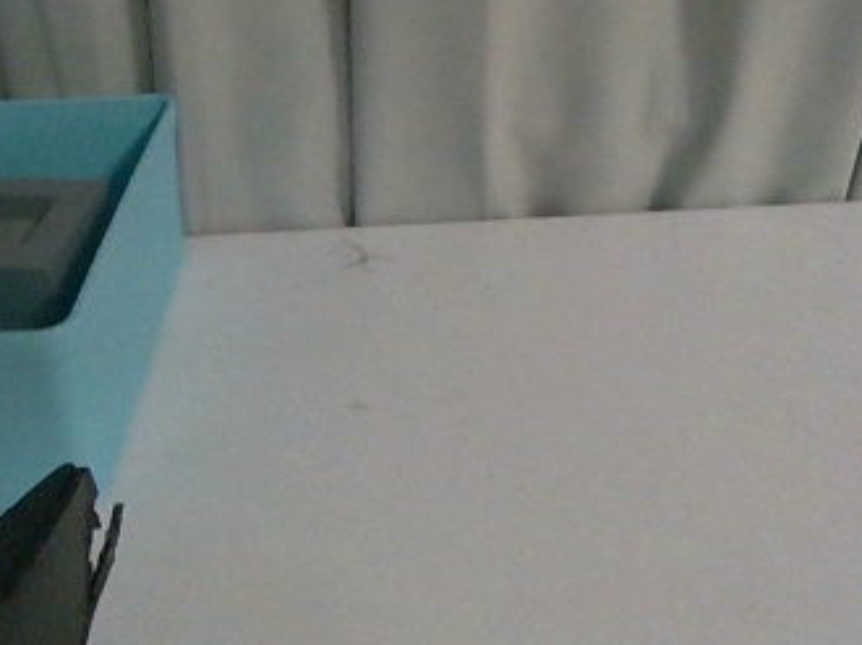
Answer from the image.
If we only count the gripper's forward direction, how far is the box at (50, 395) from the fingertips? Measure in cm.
25.4 centimetres
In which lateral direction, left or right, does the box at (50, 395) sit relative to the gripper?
left
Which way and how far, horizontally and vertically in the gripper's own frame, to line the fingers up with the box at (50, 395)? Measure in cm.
left by 14.6 centimetres / down by 19.4 centimetres
